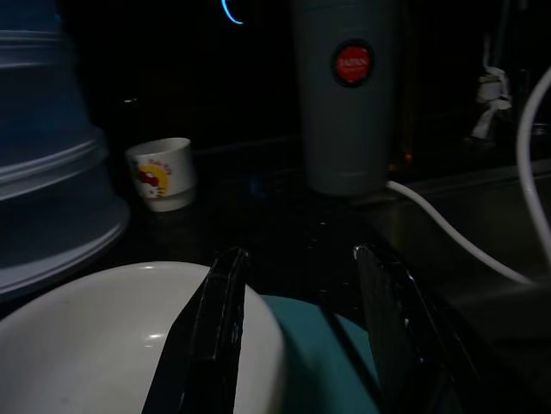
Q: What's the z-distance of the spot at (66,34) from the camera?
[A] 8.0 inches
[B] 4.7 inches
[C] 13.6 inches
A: [C]
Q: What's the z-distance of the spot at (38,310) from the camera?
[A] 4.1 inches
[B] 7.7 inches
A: [B]
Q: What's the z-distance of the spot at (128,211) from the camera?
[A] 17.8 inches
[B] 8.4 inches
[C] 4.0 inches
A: [A]
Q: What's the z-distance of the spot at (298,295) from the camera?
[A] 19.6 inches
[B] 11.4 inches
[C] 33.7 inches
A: [B]
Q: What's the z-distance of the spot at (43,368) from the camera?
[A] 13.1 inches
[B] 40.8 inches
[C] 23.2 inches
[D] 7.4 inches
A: [D]
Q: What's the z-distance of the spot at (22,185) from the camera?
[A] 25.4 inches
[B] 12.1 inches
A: [B]
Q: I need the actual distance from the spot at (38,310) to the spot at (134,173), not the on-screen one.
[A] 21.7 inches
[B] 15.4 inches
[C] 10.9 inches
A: [C]
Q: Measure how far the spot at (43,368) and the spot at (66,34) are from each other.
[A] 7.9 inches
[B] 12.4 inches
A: [B]
